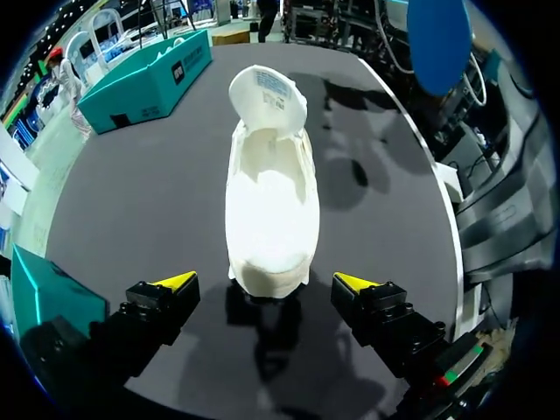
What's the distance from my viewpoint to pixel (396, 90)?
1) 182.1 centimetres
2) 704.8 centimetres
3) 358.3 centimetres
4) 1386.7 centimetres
1)
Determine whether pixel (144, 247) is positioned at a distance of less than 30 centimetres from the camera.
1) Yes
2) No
1)
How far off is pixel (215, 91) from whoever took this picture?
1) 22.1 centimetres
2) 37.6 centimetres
2)
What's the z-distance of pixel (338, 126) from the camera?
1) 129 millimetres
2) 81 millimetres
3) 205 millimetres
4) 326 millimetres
4)
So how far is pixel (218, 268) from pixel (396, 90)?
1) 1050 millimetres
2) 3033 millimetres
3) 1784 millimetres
2)
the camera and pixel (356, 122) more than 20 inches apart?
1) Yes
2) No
2)
